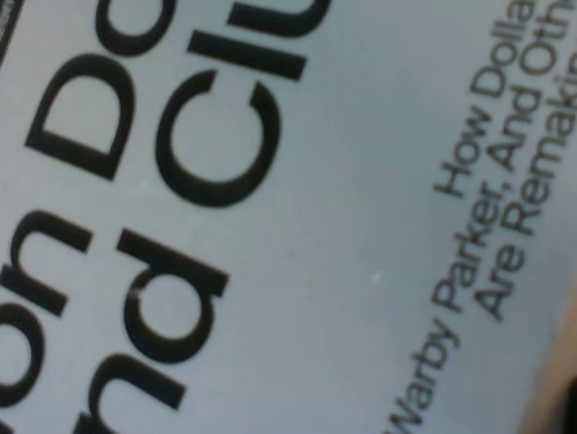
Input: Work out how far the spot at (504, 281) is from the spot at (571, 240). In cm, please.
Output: ~1.1 centimeters
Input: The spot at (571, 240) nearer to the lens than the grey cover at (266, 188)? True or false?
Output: True
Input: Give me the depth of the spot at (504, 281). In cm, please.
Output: ~15.0 centimeters
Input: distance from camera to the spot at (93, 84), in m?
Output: ~0.205 meters
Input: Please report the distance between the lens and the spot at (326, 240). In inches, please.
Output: ~6.7 inches
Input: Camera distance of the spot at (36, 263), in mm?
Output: ~204 millimeters
